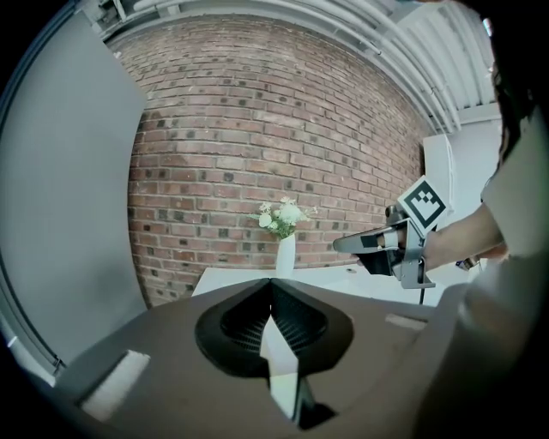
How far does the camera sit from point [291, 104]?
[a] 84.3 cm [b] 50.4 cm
b
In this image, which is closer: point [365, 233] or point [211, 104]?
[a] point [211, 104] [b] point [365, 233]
b
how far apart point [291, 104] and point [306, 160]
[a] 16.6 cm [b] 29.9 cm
b
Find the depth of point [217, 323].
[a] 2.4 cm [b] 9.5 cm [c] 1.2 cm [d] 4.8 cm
d
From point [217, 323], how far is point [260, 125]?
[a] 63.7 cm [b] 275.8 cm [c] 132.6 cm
a
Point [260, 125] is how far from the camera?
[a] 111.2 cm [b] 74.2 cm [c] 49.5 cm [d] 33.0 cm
c
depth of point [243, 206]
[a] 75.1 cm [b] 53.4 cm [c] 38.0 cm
b
